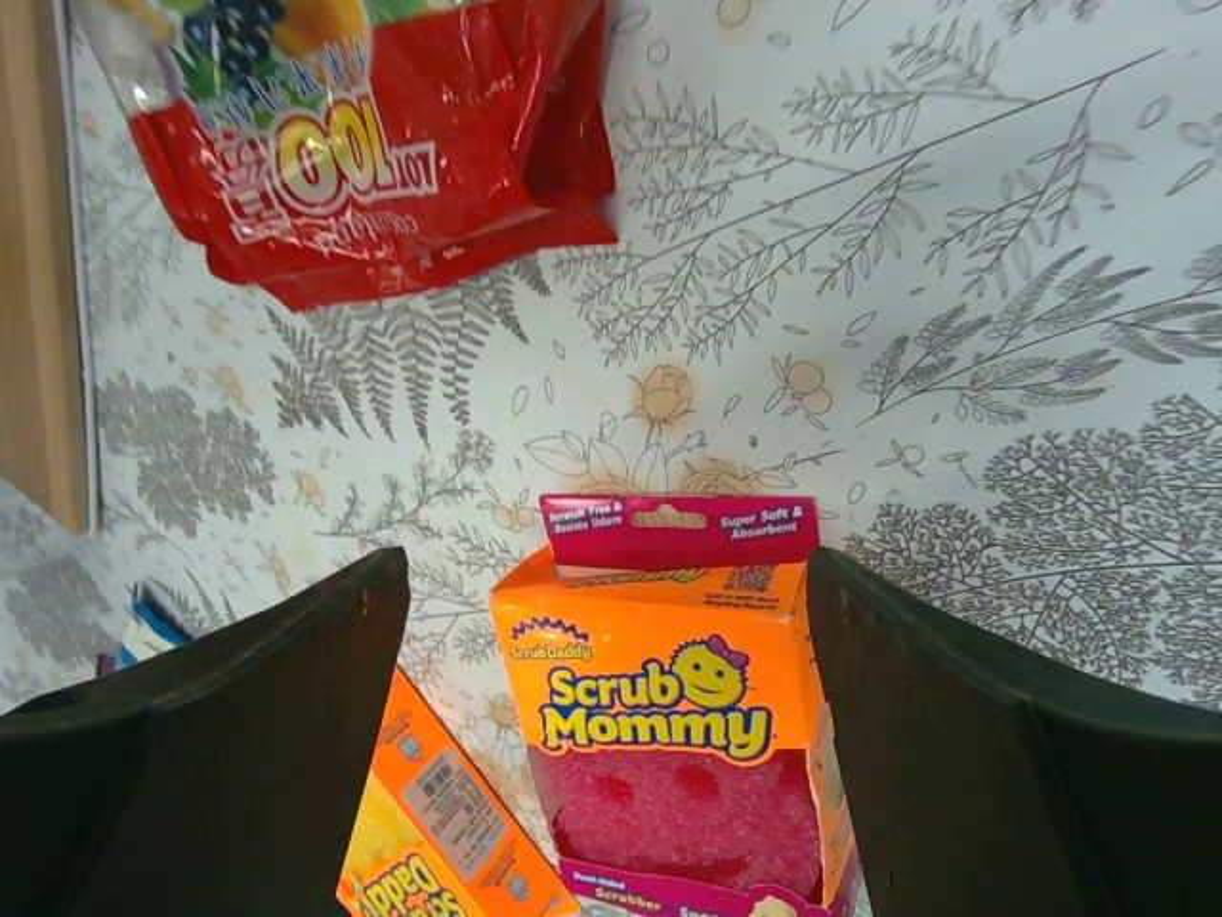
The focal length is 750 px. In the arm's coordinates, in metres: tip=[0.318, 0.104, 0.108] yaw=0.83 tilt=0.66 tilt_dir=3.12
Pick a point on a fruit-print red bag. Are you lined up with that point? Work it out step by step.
Fruit-print red bag: at (350, 151)
Going straight down, the gripper lands at: (752, 422)
Gap right in the image ≈ -0.104 m
Gap up in the image ≈ 0.077 m
Image right, in the arm's axes = (cos(yaw), sin(yaw)) = (cos(0.83), sin(0.83)) = (0.675, 0.738)
Image up, in the arm's axes = (-sin(yaw), cos(yaw)) = (-0.738, 0.675)
Move = gap right * image right + gap up * image up = -0.104 * (0.675, 0.738) + 0.077 * (-0.738, 0.675) = (-0.127, -0.025) m
New position = tip + move = (0.318, 0.104) + (-0.127, -0.025) = (0.191, 0.079) m
Distance to move = sqrt((-0.127)^2 + (-0.025)^2) = 0.129 m
Lined up (within 0.02 m)? 0.129 >= 0.02, so no
